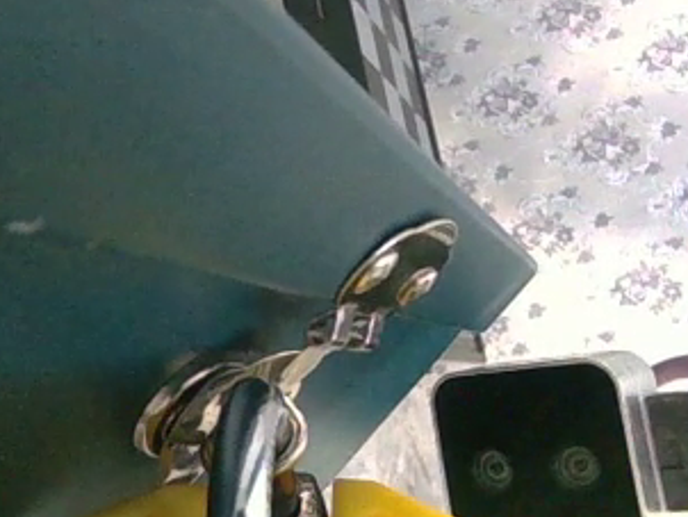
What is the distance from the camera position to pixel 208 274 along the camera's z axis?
0.283ft

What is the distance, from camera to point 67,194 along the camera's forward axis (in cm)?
6.3

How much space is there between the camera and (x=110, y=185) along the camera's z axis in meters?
0.065

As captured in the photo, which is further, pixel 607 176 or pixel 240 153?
pixel 607 176

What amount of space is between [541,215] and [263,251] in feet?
2.202

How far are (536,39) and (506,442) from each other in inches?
24.46

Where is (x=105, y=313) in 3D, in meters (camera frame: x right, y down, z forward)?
(-0.021, 0.005, 0.077)

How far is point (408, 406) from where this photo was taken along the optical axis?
1.947 ft

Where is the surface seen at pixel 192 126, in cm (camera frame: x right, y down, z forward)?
(-1.2, -1.0, 6.7)

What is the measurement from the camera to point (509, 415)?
0.631 feet

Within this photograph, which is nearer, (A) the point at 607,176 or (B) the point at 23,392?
(B) the point at 23,392

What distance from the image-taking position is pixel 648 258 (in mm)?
706

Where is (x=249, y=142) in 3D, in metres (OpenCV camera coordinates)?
(-0.008, -0.010, 0.073)

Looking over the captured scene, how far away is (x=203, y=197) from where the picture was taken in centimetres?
7.4

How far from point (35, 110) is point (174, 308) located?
0.107 feet

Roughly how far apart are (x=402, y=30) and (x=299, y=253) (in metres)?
0.601

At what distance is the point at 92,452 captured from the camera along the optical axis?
0.089 metres

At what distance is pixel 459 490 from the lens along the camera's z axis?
19.7 cm

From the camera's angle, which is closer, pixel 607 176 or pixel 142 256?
pixel 142 256

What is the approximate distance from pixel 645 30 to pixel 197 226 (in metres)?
0.725

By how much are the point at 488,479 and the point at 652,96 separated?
0.596m
